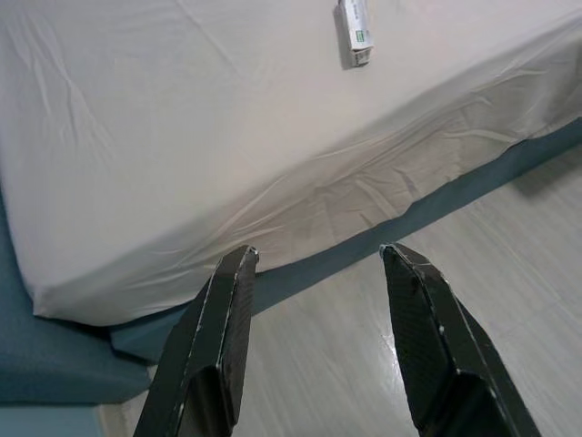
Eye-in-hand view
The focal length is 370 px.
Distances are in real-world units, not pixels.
Question: Estimate the distance that separates the point at (161, 279) and the point at (368, 137).
Answer: 39.0 cm

Question: Work out how far the point at (444, 363) is from the camera's viewpoint.
Answer: 7.0 cm

Question: Between the point at (223, 289) and the point at (52, 102), which is nearer the lens?
Answer: the point at (223, 289)

Question: Quick check: how far is the point at (223, 289) from the point at (52, 102)?
Answer: 77.8 cm

